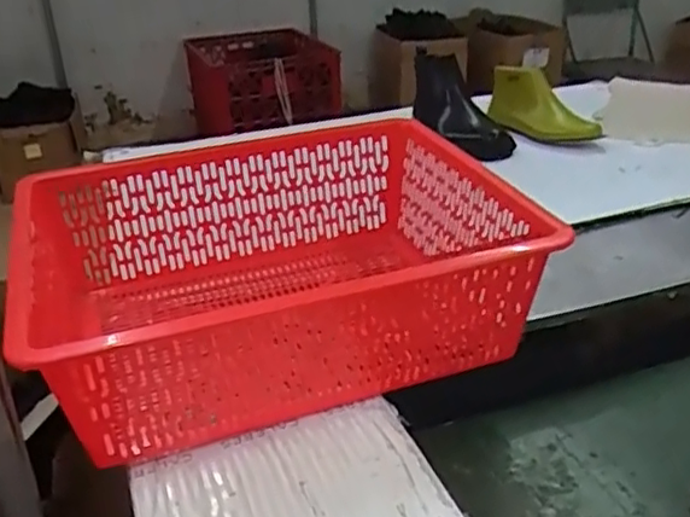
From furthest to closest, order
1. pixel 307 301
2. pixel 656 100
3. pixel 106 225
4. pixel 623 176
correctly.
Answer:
pixel 656 100
pixel 623 176
pixel 106 225
pixel 307 301

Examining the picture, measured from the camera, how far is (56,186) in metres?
0.807

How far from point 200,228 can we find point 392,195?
0.250 m

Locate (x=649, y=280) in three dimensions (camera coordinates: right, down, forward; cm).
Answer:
(36.3, 2.7, 87.0)

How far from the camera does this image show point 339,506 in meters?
0.570

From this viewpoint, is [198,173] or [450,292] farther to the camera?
[198,173]

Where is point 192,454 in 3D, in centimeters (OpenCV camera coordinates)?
(-13.3, 17.1, 63.6)

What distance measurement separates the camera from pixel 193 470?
61.5 cm

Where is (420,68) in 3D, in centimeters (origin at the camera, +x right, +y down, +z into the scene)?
(13.6, -34.2, 131.7)

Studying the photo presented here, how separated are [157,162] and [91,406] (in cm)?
35.7

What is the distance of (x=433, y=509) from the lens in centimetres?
55.0

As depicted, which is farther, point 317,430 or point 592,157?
point 592,157

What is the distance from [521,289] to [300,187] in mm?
351

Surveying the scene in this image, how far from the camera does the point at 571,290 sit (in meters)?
0.862

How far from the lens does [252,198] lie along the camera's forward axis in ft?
2.930

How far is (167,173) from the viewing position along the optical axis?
0.843 m

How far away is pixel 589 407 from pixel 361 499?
0.945 feet

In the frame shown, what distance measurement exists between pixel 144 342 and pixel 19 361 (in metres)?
0.084

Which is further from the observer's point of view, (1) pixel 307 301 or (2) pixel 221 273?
(2) pixel 221 273

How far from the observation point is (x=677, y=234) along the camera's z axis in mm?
971

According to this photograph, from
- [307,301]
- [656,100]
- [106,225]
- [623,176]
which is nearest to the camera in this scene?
[307,301]

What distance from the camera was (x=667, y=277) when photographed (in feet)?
2.868

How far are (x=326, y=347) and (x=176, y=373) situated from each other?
0.410ft
